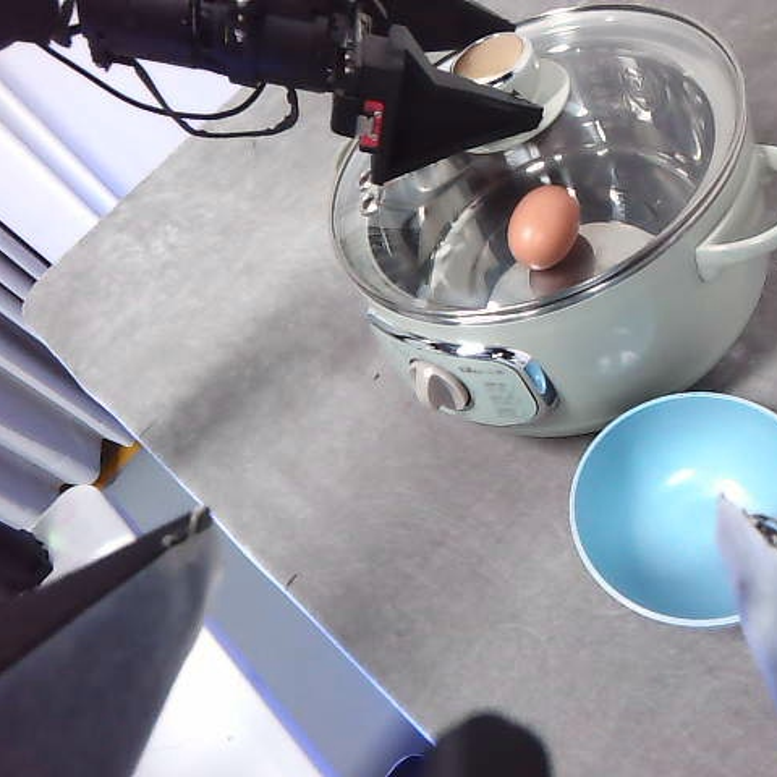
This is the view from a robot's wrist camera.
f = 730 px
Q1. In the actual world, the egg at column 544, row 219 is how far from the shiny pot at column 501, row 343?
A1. 0.119 m

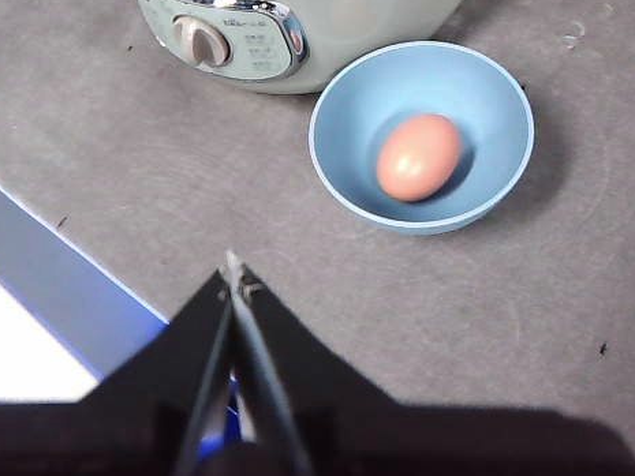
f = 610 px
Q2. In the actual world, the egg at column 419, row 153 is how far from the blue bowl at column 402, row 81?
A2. 0.055 m

